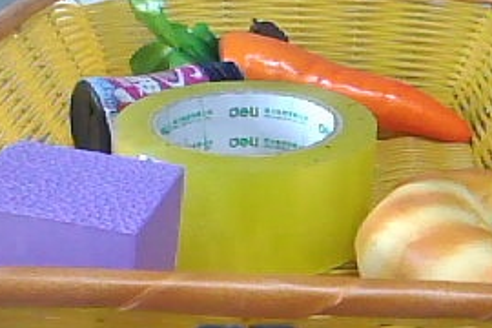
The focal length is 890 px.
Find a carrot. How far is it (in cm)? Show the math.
Location: (405, 110)
Edges: (221, 40), (470, 135)
Apparent size = √((470 − 221)² + (135 − 40)²) = 267 px
Real size ≈ 14.1 cm
Distance = focal length × real size / apparent size = 890 × 14.1 / 267 = 47.0 cm
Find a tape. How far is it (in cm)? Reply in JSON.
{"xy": [276, 157], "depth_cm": 33.7}
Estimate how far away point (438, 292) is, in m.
0.222
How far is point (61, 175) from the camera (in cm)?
28.5
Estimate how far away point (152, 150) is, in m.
0.343
